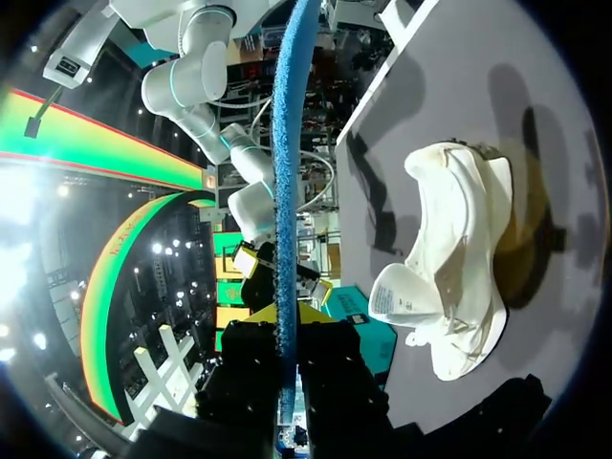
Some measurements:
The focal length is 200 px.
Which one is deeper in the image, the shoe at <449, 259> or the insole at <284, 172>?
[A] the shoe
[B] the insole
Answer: A
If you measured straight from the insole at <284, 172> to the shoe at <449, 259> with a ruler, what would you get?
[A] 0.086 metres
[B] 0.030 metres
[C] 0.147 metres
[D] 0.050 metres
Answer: C
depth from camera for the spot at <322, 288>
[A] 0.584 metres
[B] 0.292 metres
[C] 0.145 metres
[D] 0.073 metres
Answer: B
